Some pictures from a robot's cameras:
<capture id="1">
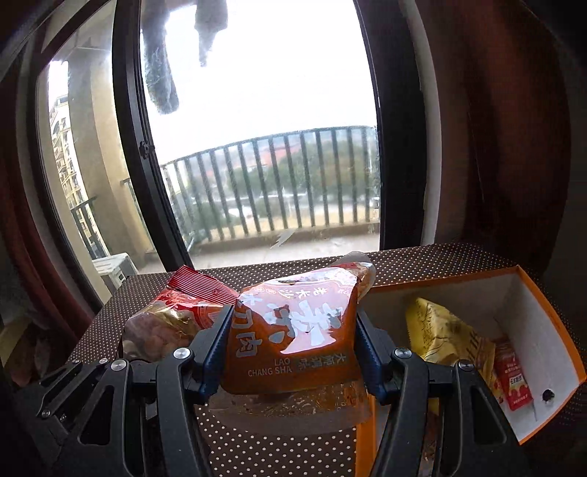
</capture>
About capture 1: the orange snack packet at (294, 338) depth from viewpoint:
92mm
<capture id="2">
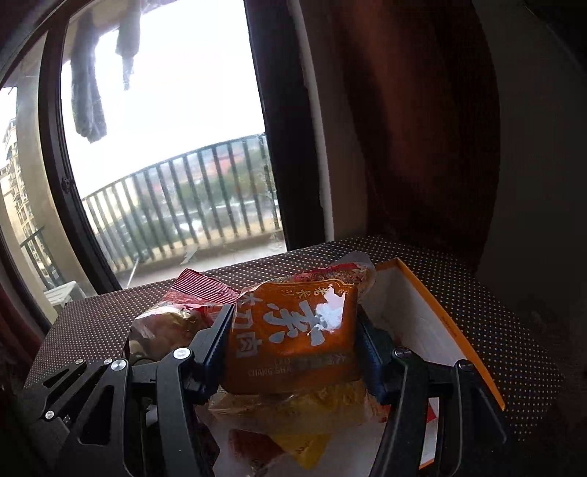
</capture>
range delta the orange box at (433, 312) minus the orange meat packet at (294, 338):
113mm
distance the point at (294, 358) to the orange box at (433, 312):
194mm
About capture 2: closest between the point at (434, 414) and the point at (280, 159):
the point at (434, 414)
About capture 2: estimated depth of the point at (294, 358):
86mm
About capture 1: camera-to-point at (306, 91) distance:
490mm
